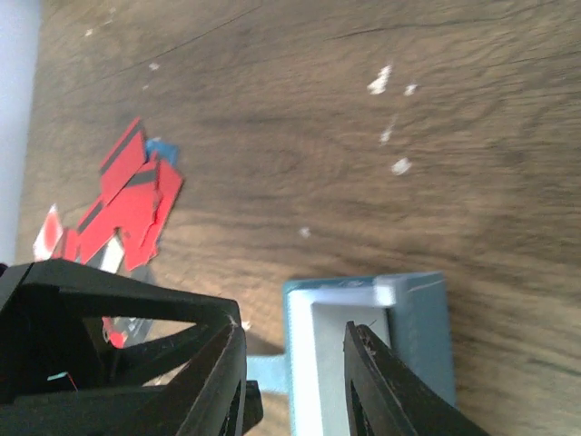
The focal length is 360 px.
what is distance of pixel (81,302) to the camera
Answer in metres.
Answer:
around 0.130 m
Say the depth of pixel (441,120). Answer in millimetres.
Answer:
around 155 mm
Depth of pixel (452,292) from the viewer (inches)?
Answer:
around 5.8 in
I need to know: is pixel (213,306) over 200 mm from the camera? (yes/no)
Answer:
no
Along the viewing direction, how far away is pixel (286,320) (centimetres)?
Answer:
around 20.2 cm
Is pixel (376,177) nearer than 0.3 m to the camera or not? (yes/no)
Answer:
yes
